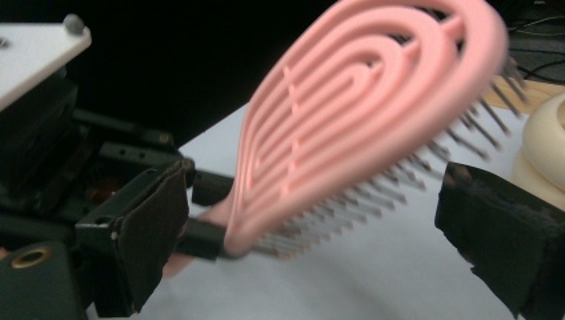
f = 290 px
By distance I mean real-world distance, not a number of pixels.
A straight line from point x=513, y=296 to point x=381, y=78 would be 7 cm long.
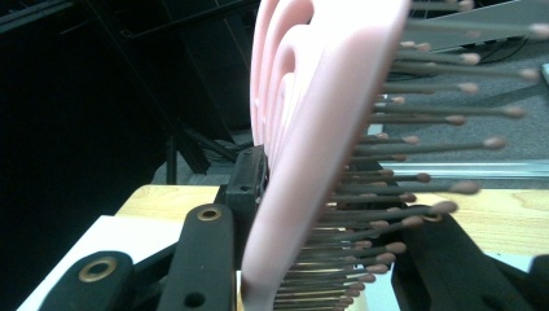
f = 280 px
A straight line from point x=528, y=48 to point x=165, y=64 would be 194 cm long.
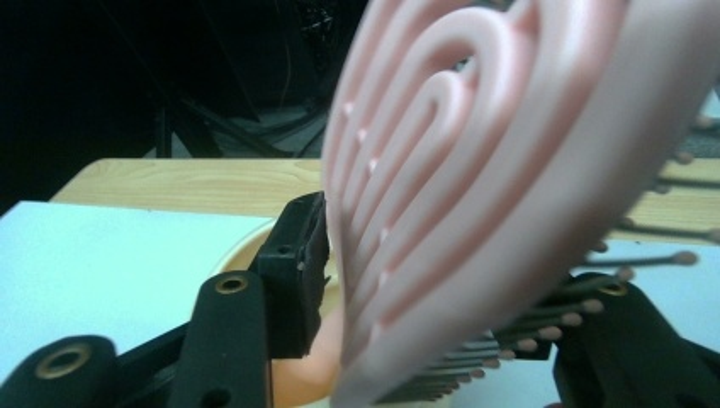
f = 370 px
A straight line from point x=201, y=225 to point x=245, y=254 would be 19 cm long.
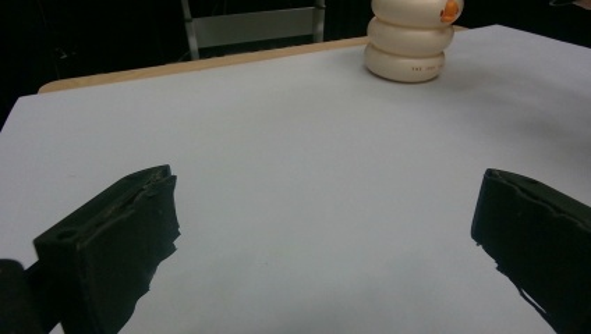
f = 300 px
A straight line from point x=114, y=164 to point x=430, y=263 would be 25 cm long.
